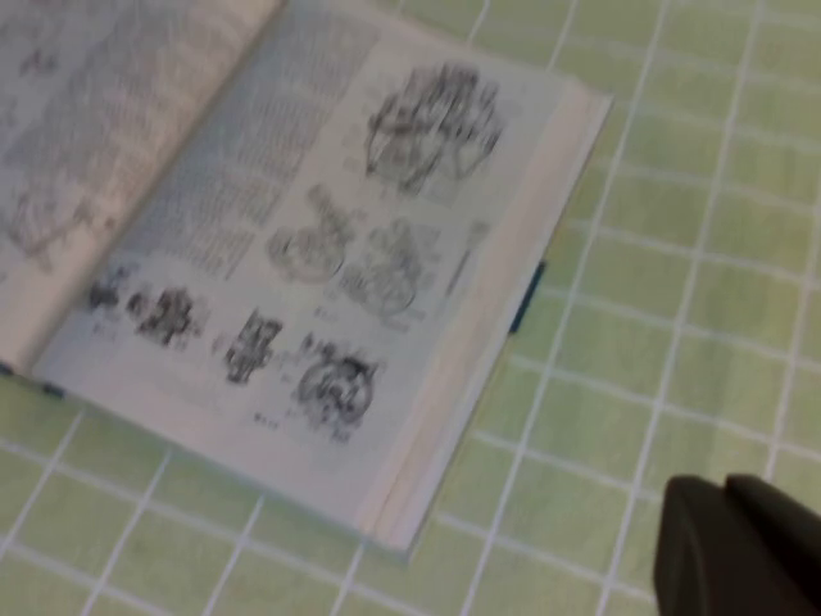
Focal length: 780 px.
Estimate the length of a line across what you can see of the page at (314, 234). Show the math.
Real span ~ 16.0 cm
Endpoints: (175, 167), (460, 306)
Span in the image = sqrt((460 - 175)**2 + (306 - 167)**2) = 317 px
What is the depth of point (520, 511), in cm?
32.9
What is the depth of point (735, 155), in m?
0.400
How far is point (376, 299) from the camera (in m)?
0.365
